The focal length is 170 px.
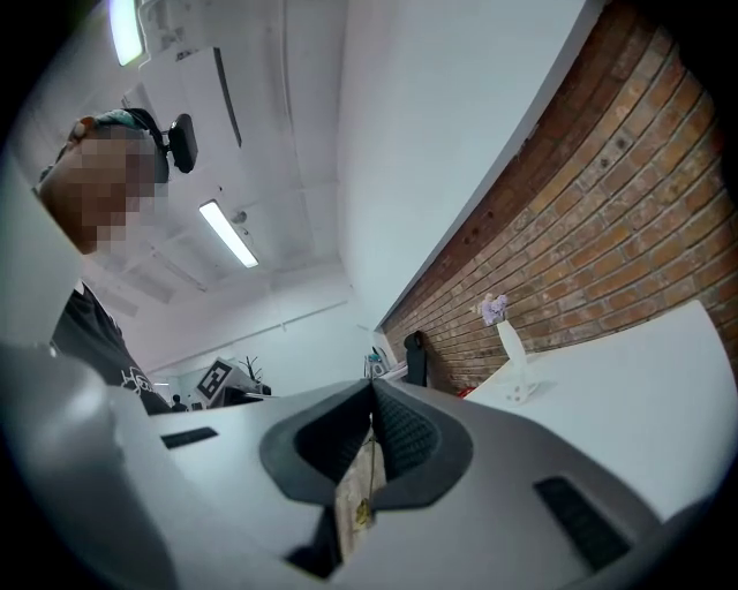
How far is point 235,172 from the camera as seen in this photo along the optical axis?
53.74 inches

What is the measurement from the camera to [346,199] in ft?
6.354

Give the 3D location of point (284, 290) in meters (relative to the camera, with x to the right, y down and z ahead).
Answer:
(-1.687, -0.086, 3.194)

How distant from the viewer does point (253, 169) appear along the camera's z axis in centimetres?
144.2

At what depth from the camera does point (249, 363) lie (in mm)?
2409

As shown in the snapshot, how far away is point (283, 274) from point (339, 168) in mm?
2353

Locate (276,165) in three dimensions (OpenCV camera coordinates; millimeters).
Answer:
(-1045, -1442, 1522)

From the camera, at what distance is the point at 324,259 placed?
11.533ft

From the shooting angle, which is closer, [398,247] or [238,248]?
[398,247]

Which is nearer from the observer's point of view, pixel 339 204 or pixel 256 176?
pixel 256 176

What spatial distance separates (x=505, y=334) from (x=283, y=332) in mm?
3158

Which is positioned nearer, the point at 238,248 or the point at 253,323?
the point at 238,248

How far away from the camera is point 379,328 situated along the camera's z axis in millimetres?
3004

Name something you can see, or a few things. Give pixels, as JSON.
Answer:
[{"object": "gold-coloured spoon", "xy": [363, 511]}, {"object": "small clear vessel", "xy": [524, 391]}]

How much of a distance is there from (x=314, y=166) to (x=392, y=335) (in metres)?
2.500

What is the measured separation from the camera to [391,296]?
65.67 inches

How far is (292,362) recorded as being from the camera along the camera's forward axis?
8.895 ft

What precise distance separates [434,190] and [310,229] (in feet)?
7.823
